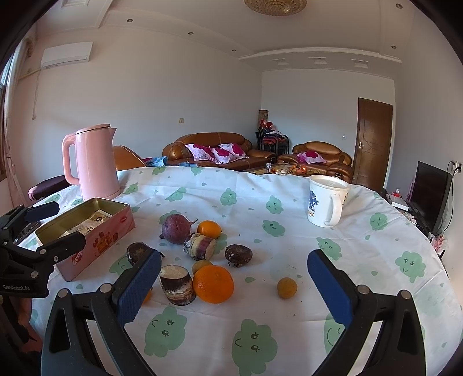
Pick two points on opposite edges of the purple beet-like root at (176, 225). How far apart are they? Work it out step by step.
Physical size ≈ 4.9 cm
Edge pixels: (168, 241), (183, 215)
Size in pixels = √((183 - 168)² + (241 - 215)²) = 30 px
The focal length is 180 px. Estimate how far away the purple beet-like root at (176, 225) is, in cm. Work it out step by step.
Depth = focal length · physical size / size in pixels = 180 · 4.9 / 30 = 29.4 cm
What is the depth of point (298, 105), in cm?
376.2
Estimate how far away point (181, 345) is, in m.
0.126
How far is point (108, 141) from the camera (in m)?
0.413
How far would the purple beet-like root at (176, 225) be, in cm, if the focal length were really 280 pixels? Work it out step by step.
Depth = focal length · physical size / size in pixels = 280 · 4.9 / 30 = 45.7 cm
